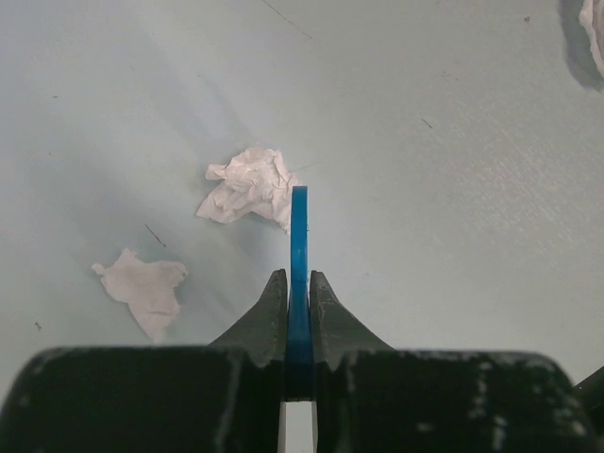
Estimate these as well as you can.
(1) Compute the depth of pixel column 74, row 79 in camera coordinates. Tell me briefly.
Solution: Looks like 30.5 centimeters.
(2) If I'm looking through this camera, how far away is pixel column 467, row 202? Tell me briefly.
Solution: Estimated at 28.8 centimeters.
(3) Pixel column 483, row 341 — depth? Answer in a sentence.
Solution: It's roughly 29.6 centimeters from the lens.
